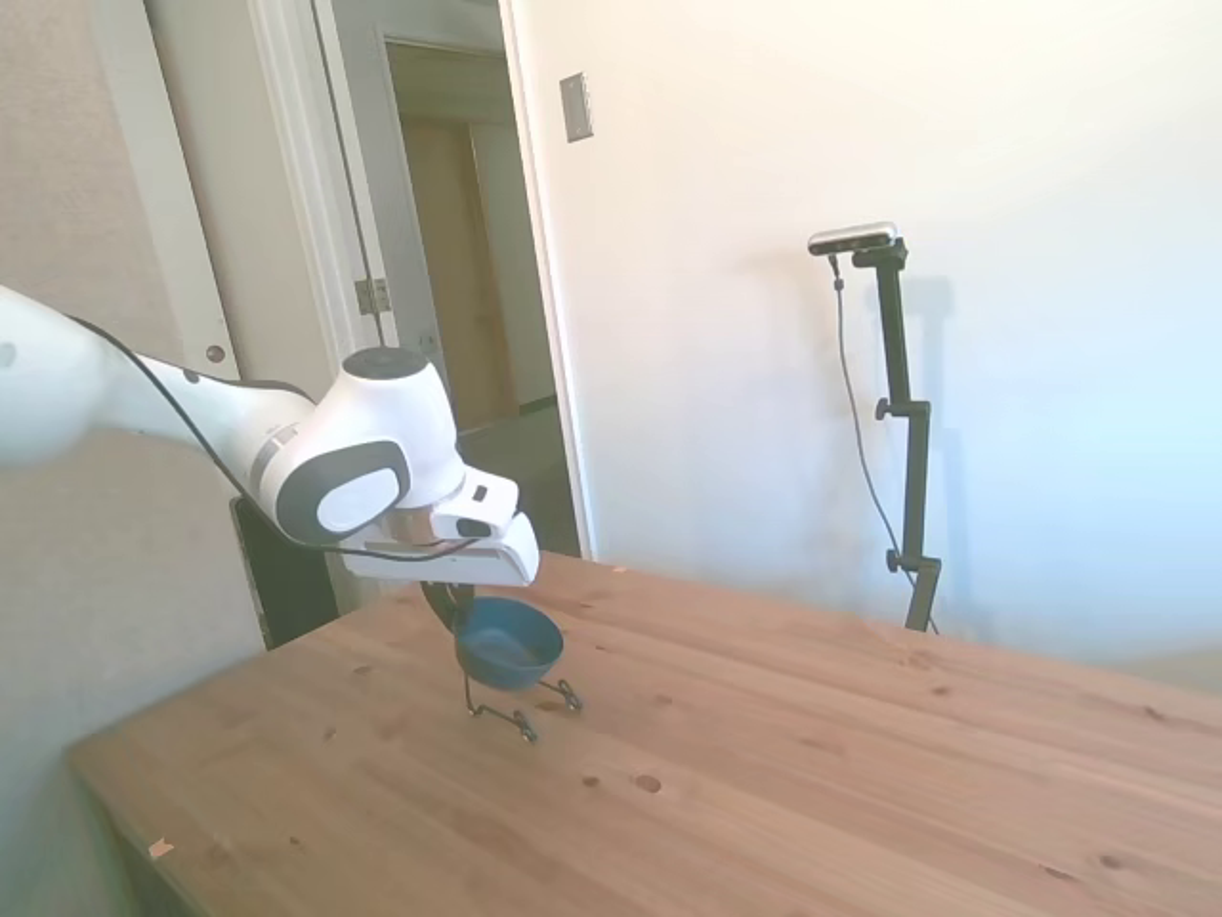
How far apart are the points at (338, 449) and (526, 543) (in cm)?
20.9
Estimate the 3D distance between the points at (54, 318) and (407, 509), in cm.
30.0
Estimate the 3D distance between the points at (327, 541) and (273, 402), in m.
0.135
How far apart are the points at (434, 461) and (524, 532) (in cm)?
12.1
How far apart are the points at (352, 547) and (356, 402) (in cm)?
21.0
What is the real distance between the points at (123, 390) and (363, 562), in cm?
28.5
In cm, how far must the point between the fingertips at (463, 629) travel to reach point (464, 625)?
2.5
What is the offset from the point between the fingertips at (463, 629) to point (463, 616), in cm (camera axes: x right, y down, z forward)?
0.6, -2.1, -3.2
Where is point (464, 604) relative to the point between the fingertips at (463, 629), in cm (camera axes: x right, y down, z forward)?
1.1, -3.6, -4.4
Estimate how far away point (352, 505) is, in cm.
60.0
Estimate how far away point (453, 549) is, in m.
0.737
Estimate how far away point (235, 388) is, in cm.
64.3
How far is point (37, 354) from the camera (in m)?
0.421
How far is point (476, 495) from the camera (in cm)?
70.6
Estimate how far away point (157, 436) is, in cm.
59.6
